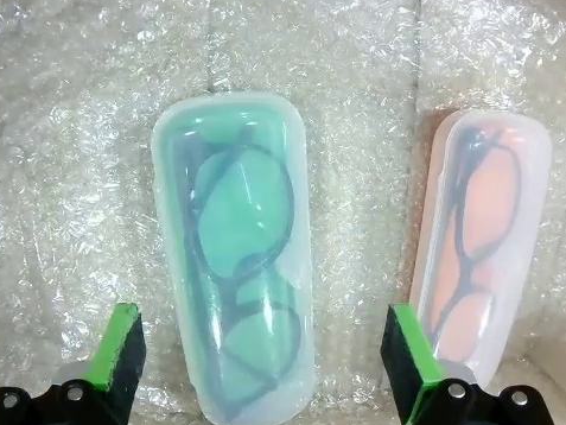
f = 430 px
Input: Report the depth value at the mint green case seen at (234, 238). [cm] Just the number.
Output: 17.8
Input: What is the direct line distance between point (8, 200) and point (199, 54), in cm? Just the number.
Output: 10.6
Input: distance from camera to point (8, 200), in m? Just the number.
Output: 0.164
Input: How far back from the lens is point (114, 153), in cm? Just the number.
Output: 17.0
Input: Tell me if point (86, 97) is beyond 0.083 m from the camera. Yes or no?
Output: yes
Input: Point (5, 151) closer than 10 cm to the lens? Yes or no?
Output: no
